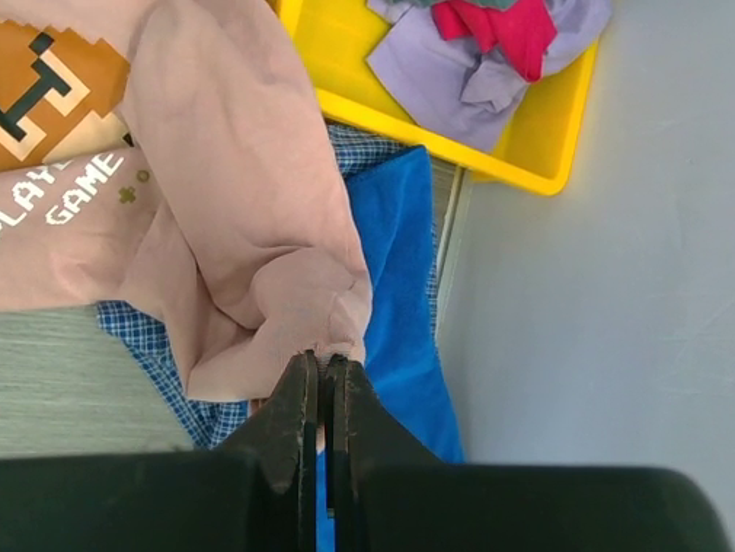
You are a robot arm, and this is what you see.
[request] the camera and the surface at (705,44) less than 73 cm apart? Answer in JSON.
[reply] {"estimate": true}
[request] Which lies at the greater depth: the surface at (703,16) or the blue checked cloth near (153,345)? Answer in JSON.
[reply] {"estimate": "surface at (703,16)"}
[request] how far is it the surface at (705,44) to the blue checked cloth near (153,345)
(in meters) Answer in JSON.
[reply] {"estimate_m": 0.394}
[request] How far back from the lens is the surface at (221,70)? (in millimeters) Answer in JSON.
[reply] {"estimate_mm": 276}
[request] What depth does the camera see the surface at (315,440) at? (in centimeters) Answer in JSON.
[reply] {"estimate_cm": 8.9}
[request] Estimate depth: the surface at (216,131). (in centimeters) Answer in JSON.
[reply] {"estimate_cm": 27.6}
